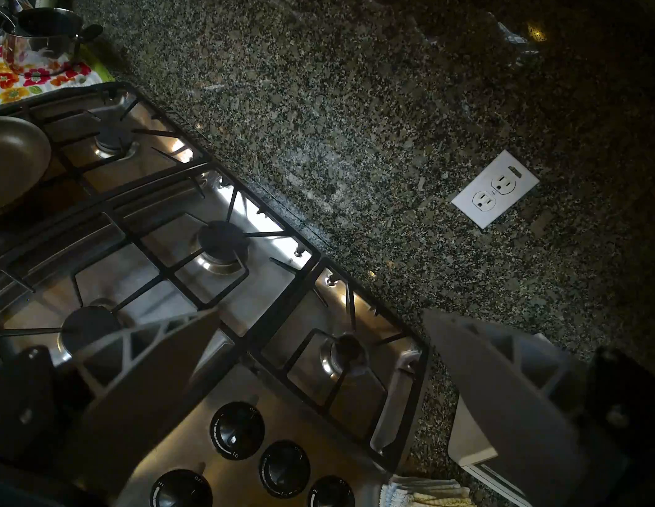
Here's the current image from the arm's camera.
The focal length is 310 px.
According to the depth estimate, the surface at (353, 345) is 51 centimeters from the camera.
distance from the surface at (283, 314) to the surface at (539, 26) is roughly 52 centimeters
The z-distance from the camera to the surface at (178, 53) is 57 centimeters.
